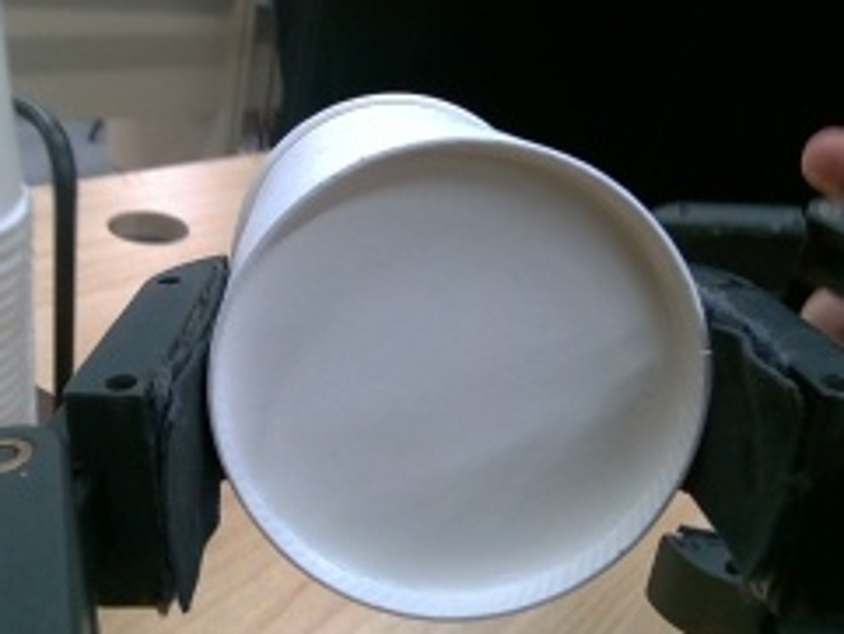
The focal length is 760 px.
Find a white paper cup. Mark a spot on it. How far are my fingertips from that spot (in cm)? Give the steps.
Where the fingertips would meet: pixel (432, 318), depth ≈ 11.2 cm
White paper cup: pixel (460, 355), depth ≈ 9.0 cm
Forward = object depth - fingertip depth = 9.0 - 11.2 = -2.2 cm
Right of the fingertips ≈ 0.1 cm
Down from the fingertips ≈ 0.4 cm
Distance = √(forward² + right² + down²) = √((-2.2)² + 0.1² + 0.4²) = 2.2 cm
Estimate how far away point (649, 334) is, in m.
0.09
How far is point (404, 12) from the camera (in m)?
1.20
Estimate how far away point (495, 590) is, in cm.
9.1
